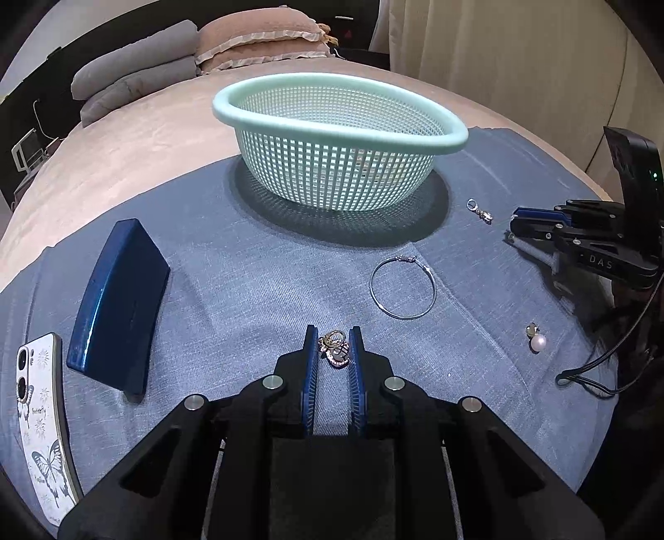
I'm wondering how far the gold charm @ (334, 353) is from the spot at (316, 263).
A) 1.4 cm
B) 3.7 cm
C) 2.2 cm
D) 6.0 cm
D)

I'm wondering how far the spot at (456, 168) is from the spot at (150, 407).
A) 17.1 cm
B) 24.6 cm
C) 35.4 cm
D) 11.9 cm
C)

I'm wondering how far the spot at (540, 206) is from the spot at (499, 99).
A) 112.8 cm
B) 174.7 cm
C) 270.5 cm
A)

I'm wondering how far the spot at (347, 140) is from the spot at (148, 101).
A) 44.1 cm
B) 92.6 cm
B)

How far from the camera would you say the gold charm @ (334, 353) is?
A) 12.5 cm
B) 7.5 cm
A)

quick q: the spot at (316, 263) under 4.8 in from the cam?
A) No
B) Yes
A)

